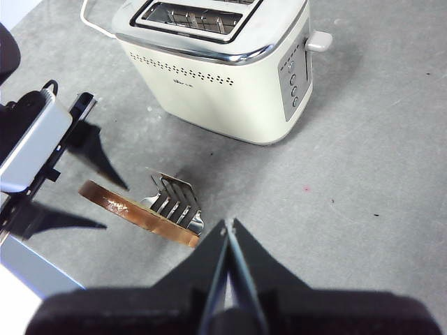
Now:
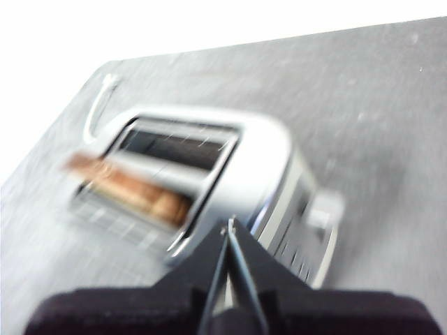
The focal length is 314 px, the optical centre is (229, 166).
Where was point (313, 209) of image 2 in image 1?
[312, 42]
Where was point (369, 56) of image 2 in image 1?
out of view
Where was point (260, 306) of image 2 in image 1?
on the gripper
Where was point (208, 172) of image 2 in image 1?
[248, 4]
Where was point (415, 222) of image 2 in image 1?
[363, 87]
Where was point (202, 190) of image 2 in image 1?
[245, 13]
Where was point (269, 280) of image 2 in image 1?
on the gripper
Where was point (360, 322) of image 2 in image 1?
on the gripper
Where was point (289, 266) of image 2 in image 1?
[290, 80]
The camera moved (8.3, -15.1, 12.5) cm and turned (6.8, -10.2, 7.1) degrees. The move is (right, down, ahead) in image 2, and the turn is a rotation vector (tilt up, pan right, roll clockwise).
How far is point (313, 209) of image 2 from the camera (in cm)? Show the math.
Same point in image 1: (312, 42)
Lens distortion: small
With the camera's turn undone = (312, 42) rotated by (-6.8, 10.2, -7.1) degrees = (356, 65)
Parallax in y = 65 - 209 = -144 px
Pixels from centre = 65 - 166 = -101 px
Depth = (focal length · move down - pixels from centre · move ahead) / parallax = (314 · (-15.1) - (-101) · 12.5) / (-144) = (-4741.4 - (-1262.5)) / (-144) = -3478.9 / (-144) = 24.2 cm
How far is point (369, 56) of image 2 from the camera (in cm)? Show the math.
Same point in image 1: out of view, so can't triangulate
Depth by eye ≈ 47.4 cm
